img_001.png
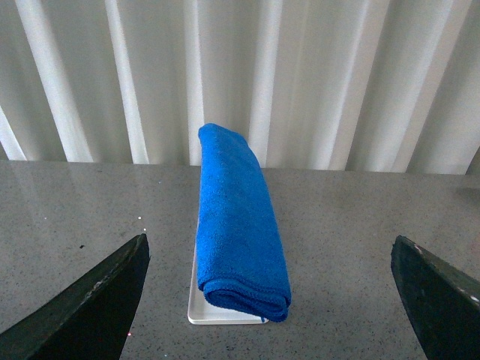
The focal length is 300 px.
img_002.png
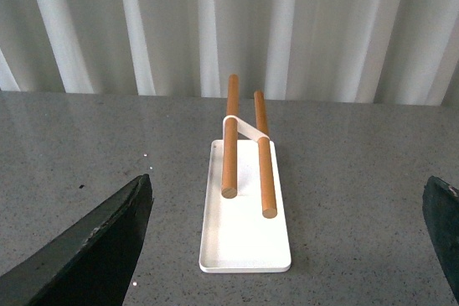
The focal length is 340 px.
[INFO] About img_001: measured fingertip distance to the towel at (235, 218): 9 in
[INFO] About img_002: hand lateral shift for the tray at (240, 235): left by 1 in
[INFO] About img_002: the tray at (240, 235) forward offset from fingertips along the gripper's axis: 8 in
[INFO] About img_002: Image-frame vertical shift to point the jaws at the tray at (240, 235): down
